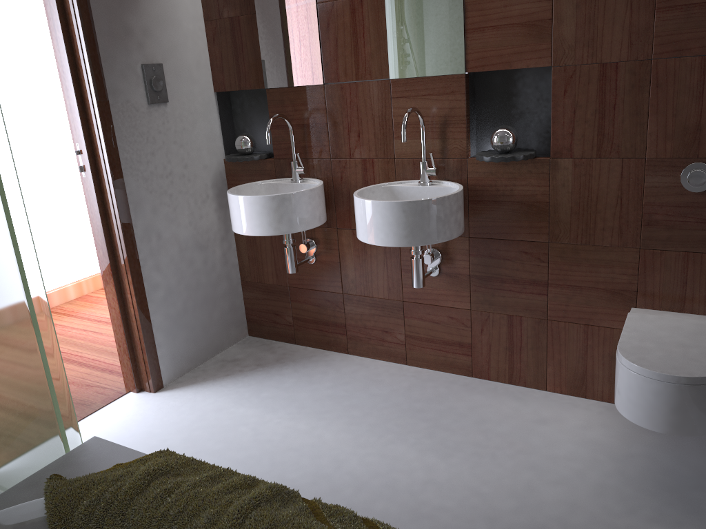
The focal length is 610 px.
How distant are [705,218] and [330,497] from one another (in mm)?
1538

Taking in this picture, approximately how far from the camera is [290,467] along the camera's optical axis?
2.15 m

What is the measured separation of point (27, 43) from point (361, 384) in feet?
9.68

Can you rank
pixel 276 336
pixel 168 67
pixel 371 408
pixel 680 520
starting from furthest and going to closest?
pixel 276 336
pixel 168 67
pixel 371 408
pixel 680 520

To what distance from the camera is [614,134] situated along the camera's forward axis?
209cm

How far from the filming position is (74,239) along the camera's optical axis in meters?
4.12

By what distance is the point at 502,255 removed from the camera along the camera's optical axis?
2426 mm

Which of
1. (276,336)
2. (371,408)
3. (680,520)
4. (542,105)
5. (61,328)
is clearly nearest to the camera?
(680,520)

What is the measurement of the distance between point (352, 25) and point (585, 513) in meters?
1.95

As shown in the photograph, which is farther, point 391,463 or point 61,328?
point 61,328

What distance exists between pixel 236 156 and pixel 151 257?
626 mm

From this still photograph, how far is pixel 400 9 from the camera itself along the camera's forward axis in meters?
2.34

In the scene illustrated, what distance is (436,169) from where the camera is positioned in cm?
241

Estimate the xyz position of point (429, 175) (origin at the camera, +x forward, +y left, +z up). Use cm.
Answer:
(242, -30, 35)

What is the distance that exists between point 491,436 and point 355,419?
53cm

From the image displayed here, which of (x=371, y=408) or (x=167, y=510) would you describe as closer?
(x=167, y=510)

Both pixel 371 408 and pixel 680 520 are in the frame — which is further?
pixel 371 408

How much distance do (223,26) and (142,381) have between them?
1.66m

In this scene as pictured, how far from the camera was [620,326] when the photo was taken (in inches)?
89.5

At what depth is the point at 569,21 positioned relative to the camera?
6.75 feet

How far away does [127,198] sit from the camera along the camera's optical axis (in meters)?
2.55

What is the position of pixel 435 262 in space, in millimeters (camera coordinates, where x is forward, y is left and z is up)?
(2577, -347, 7)

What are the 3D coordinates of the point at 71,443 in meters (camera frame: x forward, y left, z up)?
(1.56, 0.72, -0.46)
